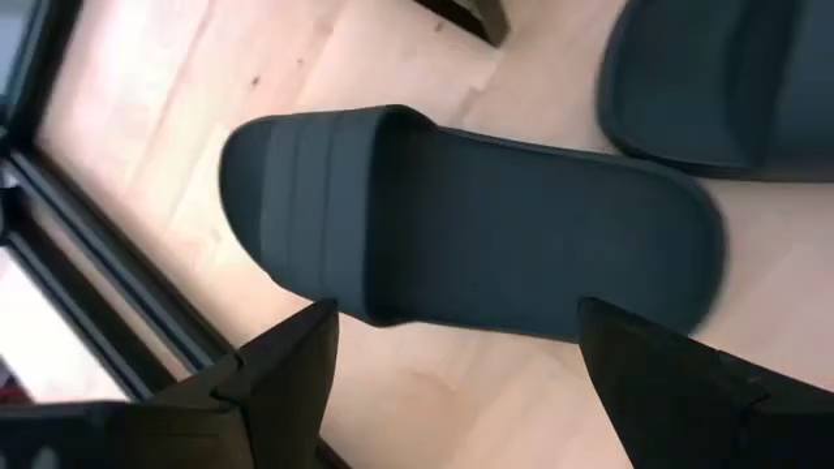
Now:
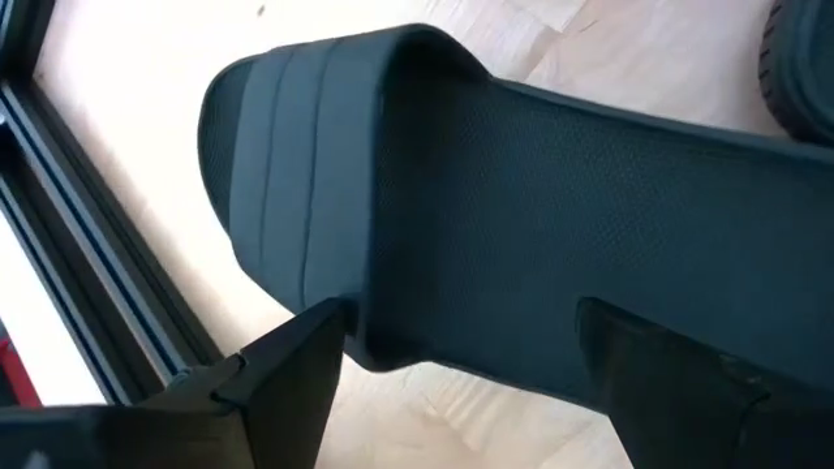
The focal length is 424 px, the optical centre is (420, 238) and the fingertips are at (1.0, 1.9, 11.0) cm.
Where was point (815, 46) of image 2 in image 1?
[616, 102]
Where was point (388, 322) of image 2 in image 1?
[383, 294]
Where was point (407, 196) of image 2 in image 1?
[388, 209]
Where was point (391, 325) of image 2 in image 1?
[385, 299]
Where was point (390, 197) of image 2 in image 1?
[376, 211]
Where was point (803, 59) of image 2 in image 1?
[611, 109]
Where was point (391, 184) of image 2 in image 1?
[377, 202]
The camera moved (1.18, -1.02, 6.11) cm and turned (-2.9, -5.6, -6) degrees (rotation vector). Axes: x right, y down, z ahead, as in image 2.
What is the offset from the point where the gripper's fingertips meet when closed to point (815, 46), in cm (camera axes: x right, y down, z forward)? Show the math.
In image 1: (616, 102)
Lens distortion: small
With the camera's turn undone = (616, 102) rotated by (2.9, 5.6, 6) degrees = (688, 95)
Disparity in x = 688 − 815 = -127 px
Pixels from centre = 688 − 420 = 268 px
Depth = (focal length × move right − pixels from centre × move ahead) ÷ disparity = (424 × 1.18 − 268 × 6.11) ÷ (-127) = (500.32 − 1637.48) ÷ (-127) = -1137.16 ÷ (-127) = 9.0 cm
Right of the camera = (x − centre x) × depth ÷ focal length = (815 − 420) × 9.0 ÷ 424 = 8.4 cm
Down from the camera = (y − centre y) × depth ÷ focal length = (46 − 238) × 9.0 ÷ 424 = -4.1 cm
Offset = (right, down, depth) − fingertips = (8.4, -4.1, 9.0) − (1.0, 1.9, 11.0) = (7.4, -6.0, -2.0) cm
If I closed now, would that point be between the fingertips? no
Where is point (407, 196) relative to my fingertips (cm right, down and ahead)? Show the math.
In image 1: (388, 209)
Lens distortion: small
With the camera's turn undone = (388, 209) rotated by (2.9, 5.6, 6) degrees = (434, 186)
Disparity in x = 434 − 407 = 27 px
Pixels from centre = 434 − 420 = 14 px
Depth = (focal length × move right − pixels from centre × move ahead) ÷ disparity = (424 × 1.18 − 14 × 6.11) ÷ 27 = (500.32 − 85.54) ÷ 27 = 414.78 ÷ 27 = 15.4 cm
Right of the camera = (x − centre x) × depth ÷ focal length = (407 − 420) × 15.4 ÷ 424 = -0.5 cm
Down from the camera = (y − centre y) × depth ÷ focal length = (196 − 238) × 15.4 ÷ 424 = -1.5 cm
Offset = (right, down, depth) − fingertips = (-0.5, -1.5, 15.4) − (1.0, 1.9, 11.0) = (-1.5, -3.4, 4.4) cm
If I closed now, would that point be between the fingertips? no
